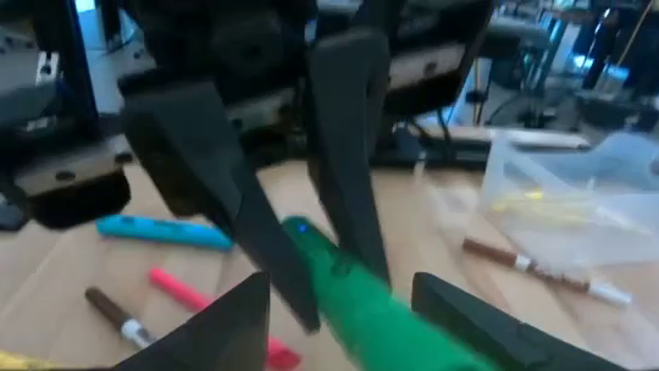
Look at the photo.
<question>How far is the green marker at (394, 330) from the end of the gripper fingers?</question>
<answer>Straight-line range from the fingertips to the green marker at (394, 330): 3cm.</answer>
